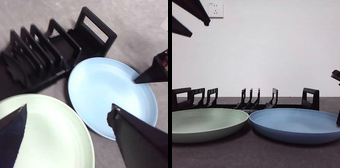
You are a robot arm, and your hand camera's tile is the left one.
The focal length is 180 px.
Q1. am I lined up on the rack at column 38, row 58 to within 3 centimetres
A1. Nope

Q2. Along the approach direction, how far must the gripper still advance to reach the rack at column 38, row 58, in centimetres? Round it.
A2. Close to 21 centimetres.

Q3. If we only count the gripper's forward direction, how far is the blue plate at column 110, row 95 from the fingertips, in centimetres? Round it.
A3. Roughly 25 centimetres ahead of the tips.

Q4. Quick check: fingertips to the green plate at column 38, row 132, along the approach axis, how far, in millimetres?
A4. About 149 millimetres along the axis.

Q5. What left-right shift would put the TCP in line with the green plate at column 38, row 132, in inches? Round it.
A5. 2 inches left, roughly.

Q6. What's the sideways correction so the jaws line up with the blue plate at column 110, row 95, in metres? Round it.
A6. Roughly 0.10 metres right.

